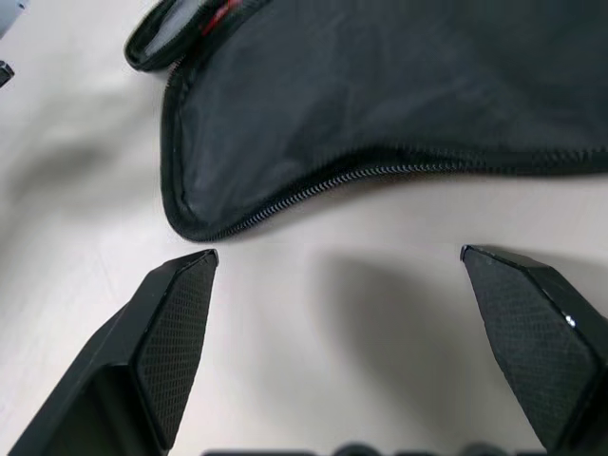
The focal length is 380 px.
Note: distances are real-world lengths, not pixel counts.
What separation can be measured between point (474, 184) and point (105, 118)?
24.6cm

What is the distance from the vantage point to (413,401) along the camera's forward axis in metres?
0.098

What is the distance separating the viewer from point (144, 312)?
66 millimetres

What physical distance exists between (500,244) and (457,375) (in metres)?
0.038

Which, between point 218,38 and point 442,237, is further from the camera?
point 218,38

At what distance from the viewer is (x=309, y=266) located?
0.436ft

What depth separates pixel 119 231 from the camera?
19.7 cm

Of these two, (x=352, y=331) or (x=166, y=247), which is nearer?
(x=352, y=331)

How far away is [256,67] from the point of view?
197 mm

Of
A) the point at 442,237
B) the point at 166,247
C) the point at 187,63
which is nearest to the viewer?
the point at 442,237

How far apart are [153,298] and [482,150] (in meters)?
0.098

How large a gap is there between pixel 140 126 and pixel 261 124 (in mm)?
106

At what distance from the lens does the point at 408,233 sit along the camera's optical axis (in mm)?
120

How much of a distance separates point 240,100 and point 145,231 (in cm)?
8.3

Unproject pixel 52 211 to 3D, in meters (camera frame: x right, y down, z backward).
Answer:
(-0.159, -0.011, -0.236)

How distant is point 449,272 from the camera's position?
10.8 cm

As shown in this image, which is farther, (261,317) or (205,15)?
(205,15)

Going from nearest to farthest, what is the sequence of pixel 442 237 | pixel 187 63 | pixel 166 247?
pixel 442 237 < pixel 166 247 < pixel 187 63

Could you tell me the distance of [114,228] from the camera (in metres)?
0.200

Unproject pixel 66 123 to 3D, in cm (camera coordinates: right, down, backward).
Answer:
(-18.0, -8.0, -28.1)

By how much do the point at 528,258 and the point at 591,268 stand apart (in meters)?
0.025

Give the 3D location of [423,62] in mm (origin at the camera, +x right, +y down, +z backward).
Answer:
(45, -61, -137)

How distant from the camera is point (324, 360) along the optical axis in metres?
0.116
